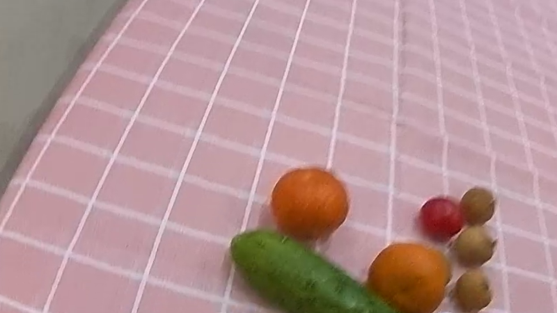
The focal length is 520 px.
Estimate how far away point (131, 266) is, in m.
0.276
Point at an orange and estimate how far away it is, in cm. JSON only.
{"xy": [309, 204], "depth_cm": 30.0}
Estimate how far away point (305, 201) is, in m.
0.300
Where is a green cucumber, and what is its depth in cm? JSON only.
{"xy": [328, 304], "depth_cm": 26.4}
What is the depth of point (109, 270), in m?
0.269
